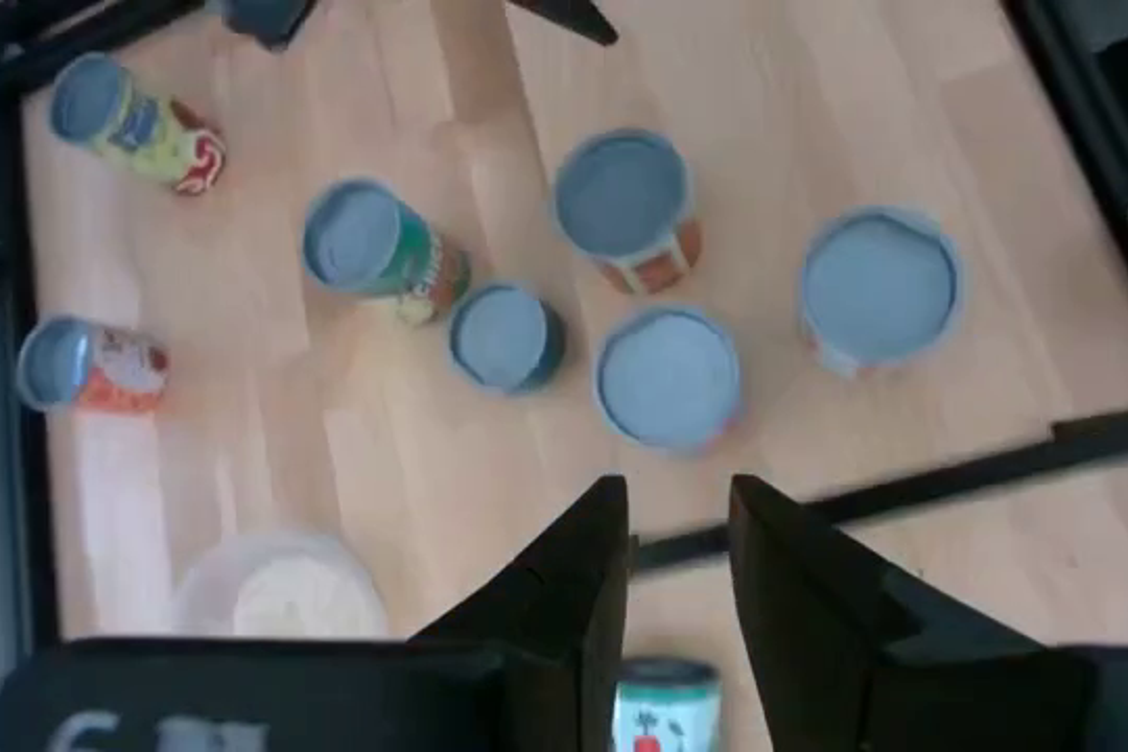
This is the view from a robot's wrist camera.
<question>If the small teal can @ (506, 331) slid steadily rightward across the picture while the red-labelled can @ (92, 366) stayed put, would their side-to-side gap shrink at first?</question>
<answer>no</answer>
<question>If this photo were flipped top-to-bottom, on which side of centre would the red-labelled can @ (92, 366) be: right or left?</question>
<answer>left</answer>
